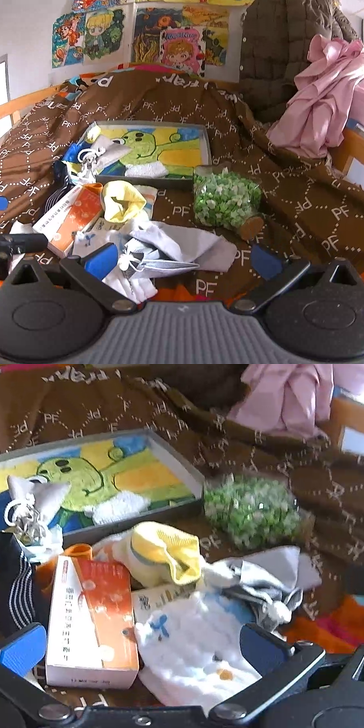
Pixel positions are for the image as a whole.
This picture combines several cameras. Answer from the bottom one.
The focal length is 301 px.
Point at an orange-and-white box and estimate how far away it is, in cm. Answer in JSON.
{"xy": [91, 621], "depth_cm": 25.7}
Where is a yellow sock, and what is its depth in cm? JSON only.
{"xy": [163, 554], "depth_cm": 28.0}
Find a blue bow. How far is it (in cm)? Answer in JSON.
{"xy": [159, 625], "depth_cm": 26.4}
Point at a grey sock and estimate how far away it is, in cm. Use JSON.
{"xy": [256, 577], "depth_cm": 26.7}
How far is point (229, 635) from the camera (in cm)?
25.0
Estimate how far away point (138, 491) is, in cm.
50.0
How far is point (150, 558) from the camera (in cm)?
28.5
